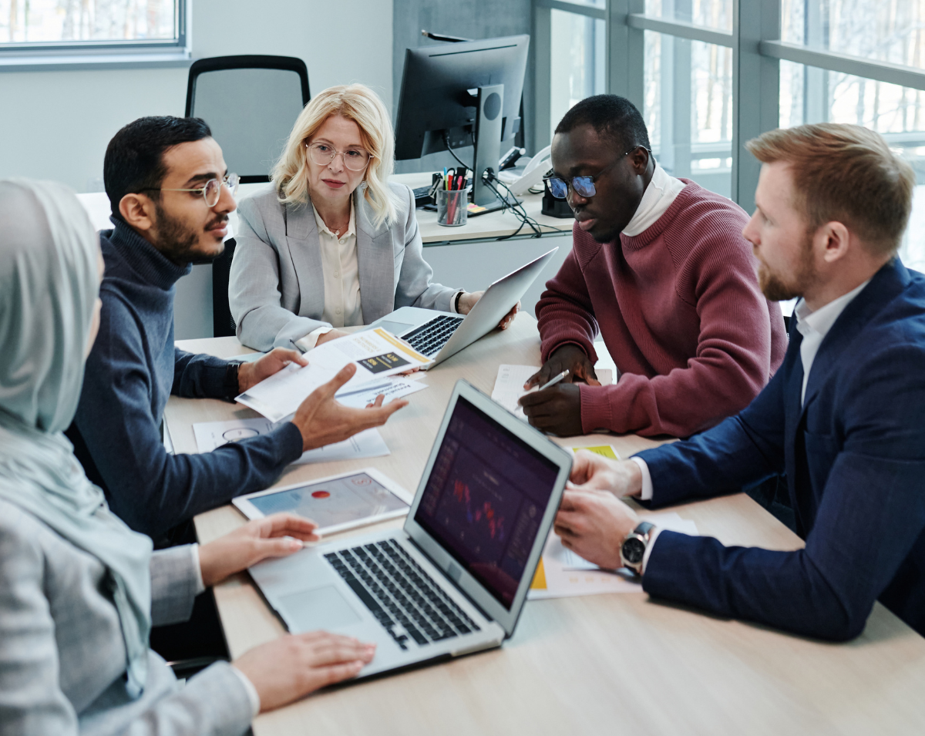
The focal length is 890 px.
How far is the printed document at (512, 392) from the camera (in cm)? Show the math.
Edge pixels: (535, 366), (522, 419)
Actual size: about 11.8 cm
Apparent size = sqrt((535 - 522)^2 + (419 - 366)^2) = 55 px
Distance from the camera = focal length * actual size / apparent size = 890 * 11.8 / 55 = 190.9 cm
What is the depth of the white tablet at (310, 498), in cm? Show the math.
Edge pixels: (250, 518), (400, 487)
Actual size: about 24.2 cm
Apparent size = sqrt((400 - 250)^2 + (518 - 487)^2) = 153 px
Distance from the camera = focal length * actual size / apparent size = 890 * 24.2 / 153 = 140.8 cm
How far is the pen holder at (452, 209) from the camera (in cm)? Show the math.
Edge pixels: (452, 190), (452, 226)
Actual size: about 12.4 cm
Apparent size = 226 - 190 = 36 px
Distance from the camera = focal length * actual size / apparent size = 890 * 12.4 / 36 = 306.6 cm
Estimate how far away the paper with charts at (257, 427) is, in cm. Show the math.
Edge pixels: (194, 433), (389, 450)
Actual size: about 36.6 cm
Apparent size = sqrt((389 - 194)^2 + (450 - 433)^2) = 196 px
Distance from the camera = focal length * actual size / apparent size = 890 * 36.6 / 196 = 166.2 cm
